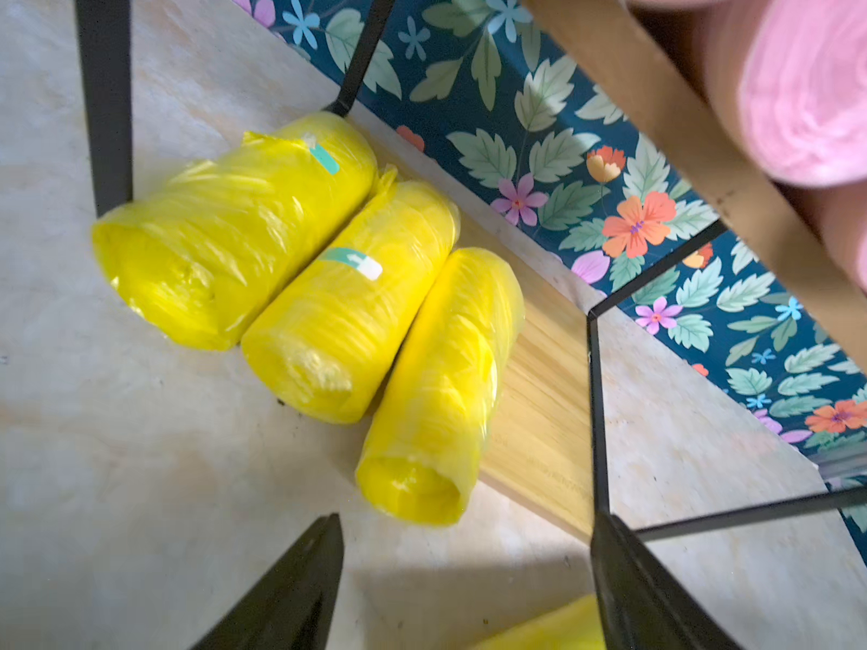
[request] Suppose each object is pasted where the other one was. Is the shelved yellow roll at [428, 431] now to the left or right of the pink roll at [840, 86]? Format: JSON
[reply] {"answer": "right"}
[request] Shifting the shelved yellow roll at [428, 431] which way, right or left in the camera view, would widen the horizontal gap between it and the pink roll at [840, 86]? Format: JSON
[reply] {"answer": "left"}
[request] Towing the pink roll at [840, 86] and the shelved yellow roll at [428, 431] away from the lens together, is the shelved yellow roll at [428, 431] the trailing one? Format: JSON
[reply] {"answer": "no"}
